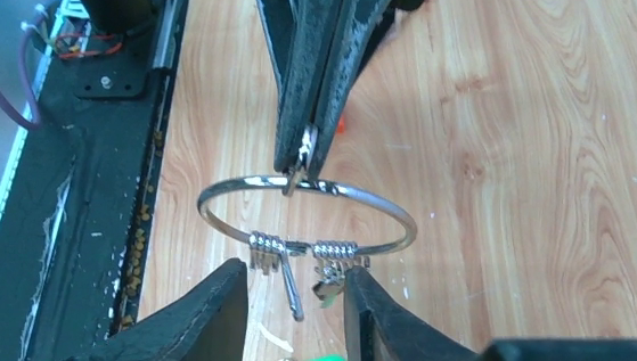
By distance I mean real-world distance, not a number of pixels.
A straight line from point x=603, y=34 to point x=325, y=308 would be 37.7 centimetres long.
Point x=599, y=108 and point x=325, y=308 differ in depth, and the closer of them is point x=325, y=308.
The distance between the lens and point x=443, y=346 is 8.1 centimetres.
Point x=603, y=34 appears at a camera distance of 48.2 centimetres.
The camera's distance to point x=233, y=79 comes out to 48.3 centimetres.
